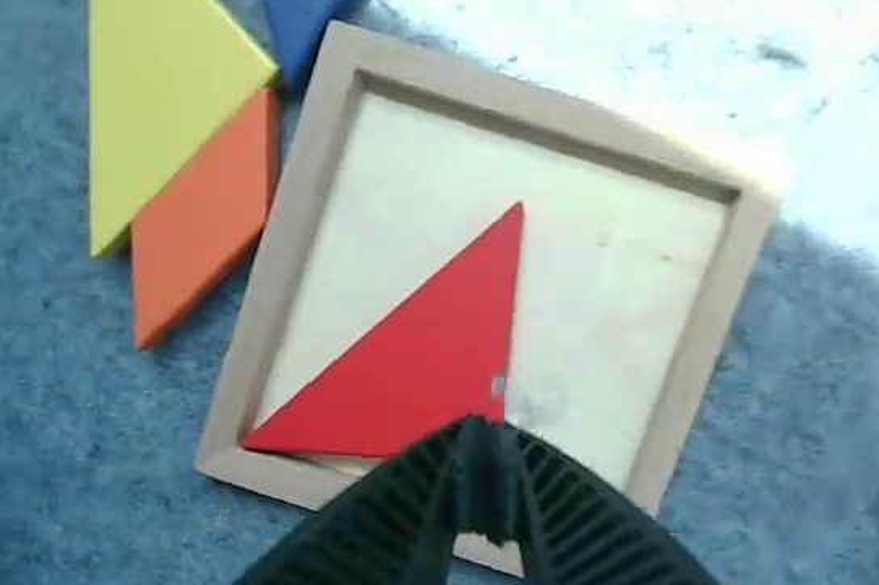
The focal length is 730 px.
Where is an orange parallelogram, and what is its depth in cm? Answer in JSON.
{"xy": [201, 213], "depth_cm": 18.8}
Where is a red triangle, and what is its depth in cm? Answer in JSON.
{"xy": [415, 350], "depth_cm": 19.1}
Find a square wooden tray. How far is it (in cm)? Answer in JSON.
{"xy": [325, 120], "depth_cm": 18.5}
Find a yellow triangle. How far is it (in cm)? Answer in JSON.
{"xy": [150, 60], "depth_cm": 18.5}
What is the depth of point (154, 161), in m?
0.187
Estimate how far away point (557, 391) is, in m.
0.194
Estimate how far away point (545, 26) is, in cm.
18.9
